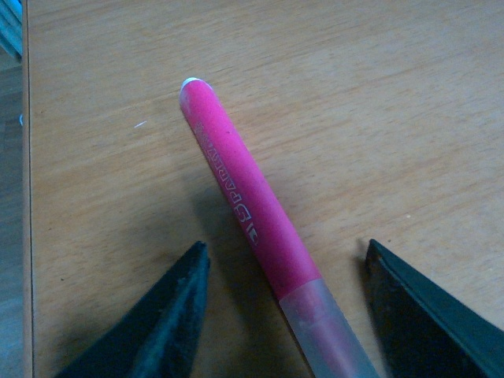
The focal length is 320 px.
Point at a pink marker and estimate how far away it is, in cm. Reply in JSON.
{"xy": [333, 350], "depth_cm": 8.5}
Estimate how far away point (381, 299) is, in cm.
8.6
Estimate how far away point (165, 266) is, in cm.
11.0
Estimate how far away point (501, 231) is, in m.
0.11
